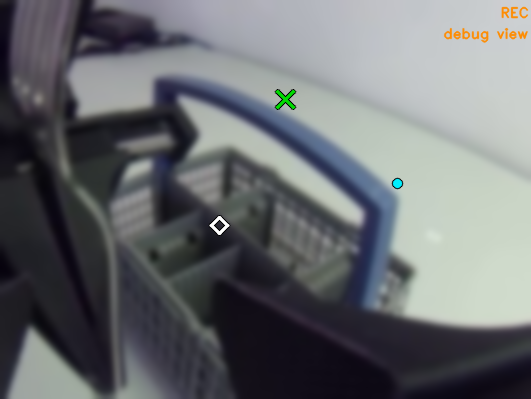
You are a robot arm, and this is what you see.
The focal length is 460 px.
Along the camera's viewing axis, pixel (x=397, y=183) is 63 centimeters out.
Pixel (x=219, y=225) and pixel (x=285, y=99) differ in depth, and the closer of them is pixel (x=219, y=225).
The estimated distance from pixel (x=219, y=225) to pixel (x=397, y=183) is 36 centimeters.
